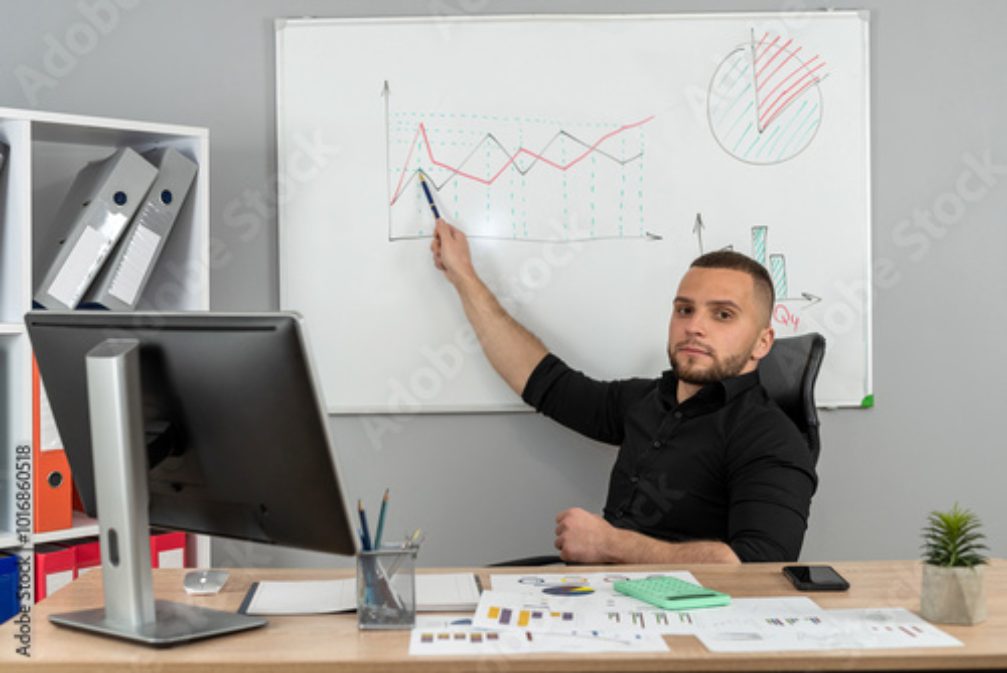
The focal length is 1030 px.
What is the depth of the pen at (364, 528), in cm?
152.1
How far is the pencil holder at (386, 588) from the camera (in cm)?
147.5
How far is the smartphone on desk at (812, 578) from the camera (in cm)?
167.1
